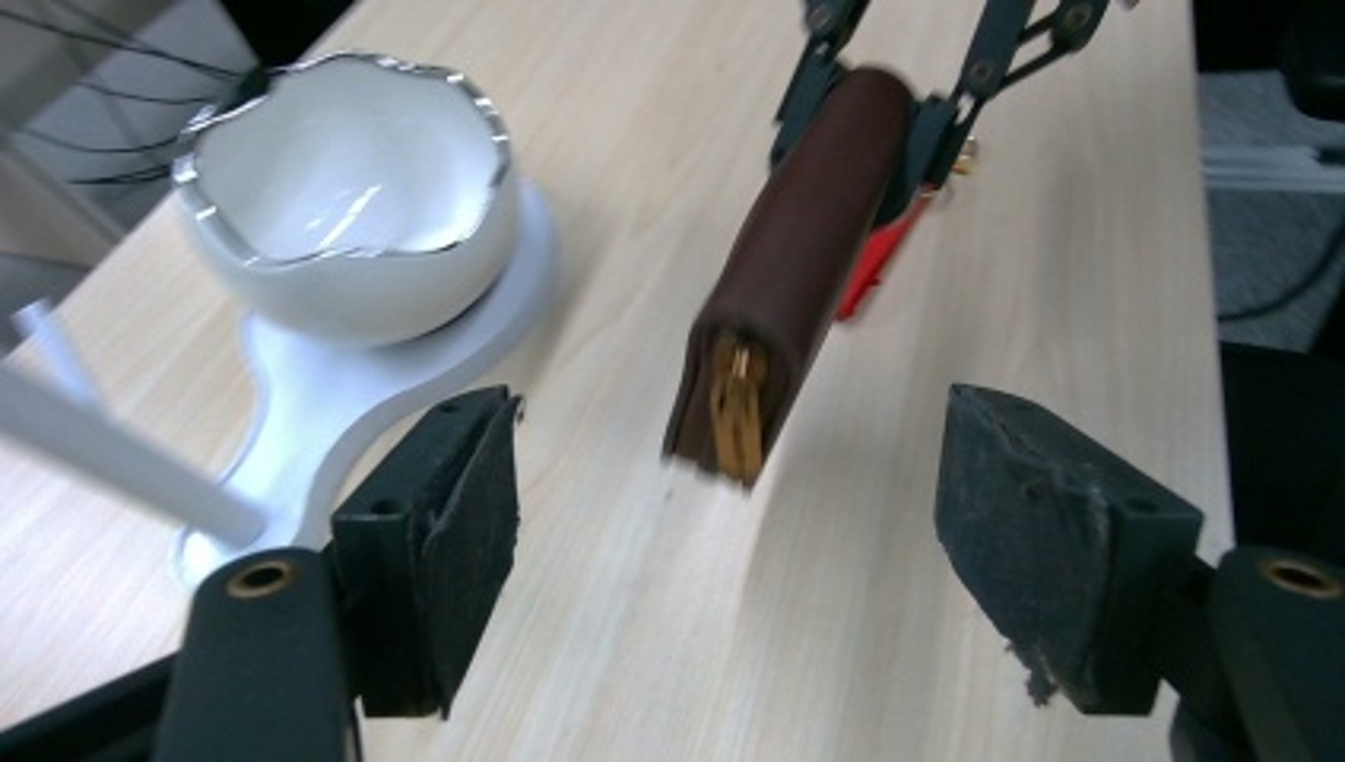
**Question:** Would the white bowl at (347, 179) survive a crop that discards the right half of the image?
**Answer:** yes

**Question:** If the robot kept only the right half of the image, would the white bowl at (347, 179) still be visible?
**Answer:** no

